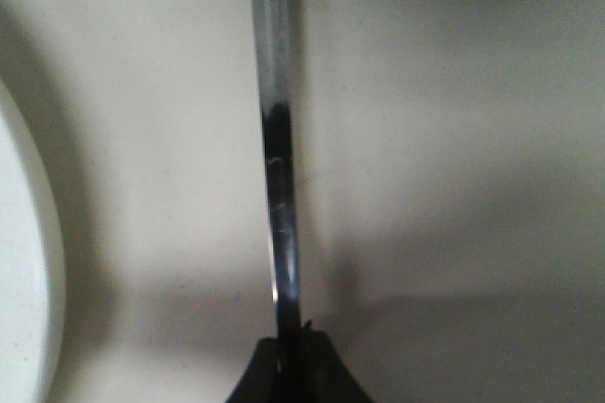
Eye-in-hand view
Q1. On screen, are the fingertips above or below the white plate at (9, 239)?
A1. below

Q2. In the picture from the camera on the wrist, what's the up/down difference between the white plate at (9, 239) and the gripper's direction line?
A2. 22 mm up

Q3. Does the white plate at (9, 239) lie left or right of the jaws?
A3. left

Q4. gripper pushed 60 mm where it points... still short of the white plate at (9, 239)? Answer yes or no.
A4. no

